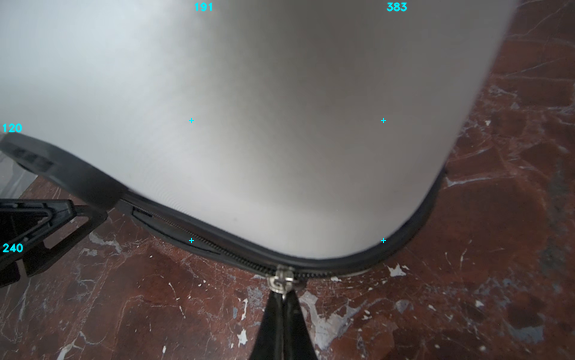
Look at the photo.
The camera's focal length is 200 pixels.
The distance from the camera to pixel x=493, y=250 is 15.4cm.
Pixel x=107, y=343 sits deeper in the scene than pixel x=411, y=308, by 6.4cm.
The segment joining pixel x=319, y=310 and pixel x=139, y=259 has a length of 22.7cm.
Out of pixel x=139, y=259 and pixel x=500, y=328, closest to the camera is pixel x=500, y=328.
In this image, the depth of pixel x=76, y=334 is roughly 23.5cm.
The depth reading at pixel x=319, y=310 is 17.1cm.
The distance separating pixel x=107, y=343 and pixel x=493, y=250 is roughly 37.2cm.
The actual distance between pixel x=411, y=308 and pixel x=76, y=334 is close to 35.6cm.
